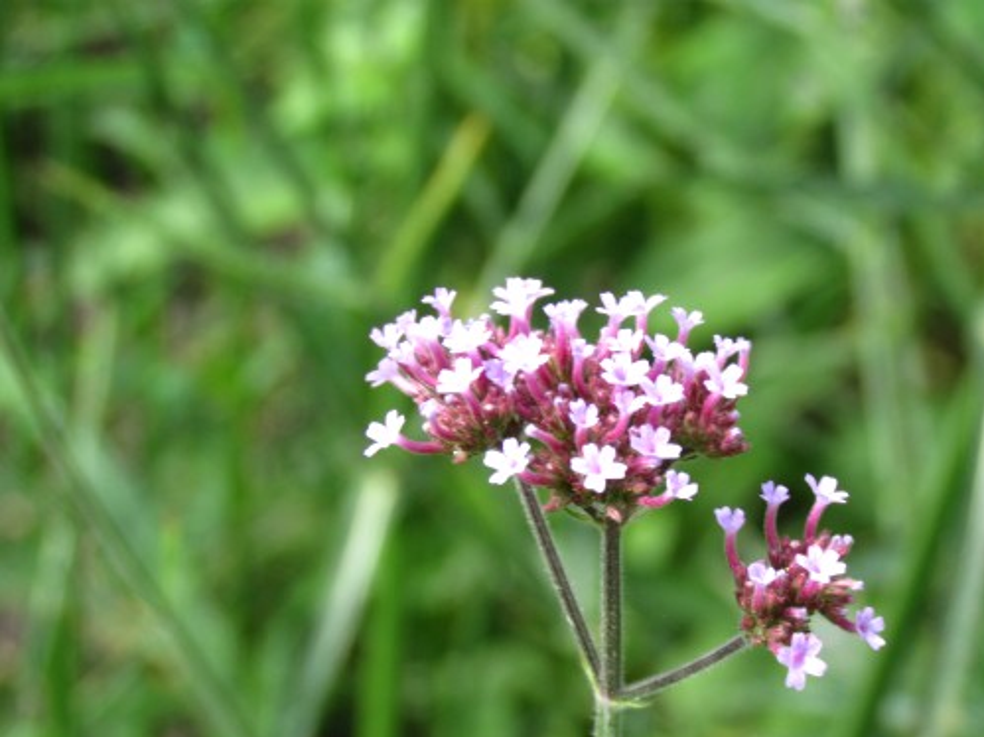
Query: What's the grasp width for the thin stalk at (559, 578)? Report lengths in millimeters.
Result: I'd estimate 2mm.
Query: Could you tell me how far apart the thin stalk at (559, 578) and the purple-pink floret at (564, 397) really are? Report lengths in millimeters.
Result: About 20mm, straight-line.
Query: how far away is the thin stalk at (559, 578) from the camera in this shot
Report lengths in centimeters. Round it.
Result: Its depth is about 25cm.
